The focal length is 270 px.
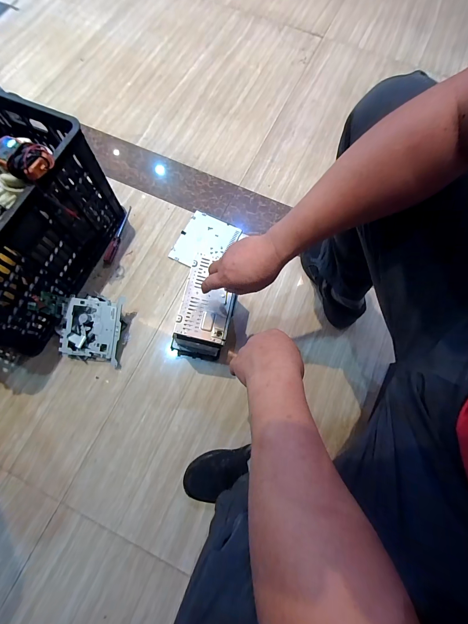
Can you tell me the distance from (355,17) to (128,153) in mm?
1118

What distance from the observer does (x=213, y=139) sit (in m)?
0.922

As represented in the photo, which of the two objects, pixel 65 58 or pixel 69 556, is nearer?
pixel 69 556

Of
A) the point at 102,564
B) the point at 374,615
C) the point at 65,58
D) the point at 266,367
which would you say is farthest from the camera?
the point at 65,58

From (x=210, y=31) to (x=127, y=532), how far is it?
172.9cm

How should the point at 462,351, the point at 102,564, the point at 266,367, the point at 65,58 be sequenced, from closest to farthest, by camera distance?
1. the point at 266,367
2. the point at 462,351
3. the point at 102,564
4. the point at 65,58

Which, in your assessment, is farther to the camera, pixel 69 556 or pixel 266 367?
pixel 69 556

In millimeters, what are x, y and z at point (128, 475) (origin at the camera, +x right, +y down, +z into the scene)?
(-250, 387, 632)

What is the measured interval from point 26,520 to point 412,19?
2218mm

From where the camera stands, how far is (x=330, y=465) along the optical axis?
0.211 m

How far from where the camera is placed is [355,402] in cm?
67.1

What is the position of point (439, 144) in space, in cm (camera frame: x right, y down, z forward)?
(19.1, -15.6, 24.8)

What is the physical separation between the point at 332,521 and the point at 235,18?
5.505ft

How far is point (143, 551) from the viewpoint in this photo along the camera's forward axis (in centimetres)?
59.1

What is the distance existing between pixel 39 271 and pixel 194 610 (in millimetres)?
665

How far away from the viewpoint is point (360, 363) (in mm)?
701

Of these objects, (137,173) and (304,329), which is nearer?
(304,329)

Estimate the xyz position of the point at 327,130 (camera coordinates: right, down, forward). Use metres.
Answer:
(0.331, -0.642, 0.944)

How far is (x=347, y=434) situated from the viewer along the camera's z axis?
645 millimetres

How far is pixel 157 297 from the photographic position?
2.478 feet

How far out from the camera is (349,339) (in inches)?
28.24

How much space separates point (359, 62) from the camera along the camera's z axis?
1059 mm

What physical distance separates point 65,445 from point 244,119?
113.0cm
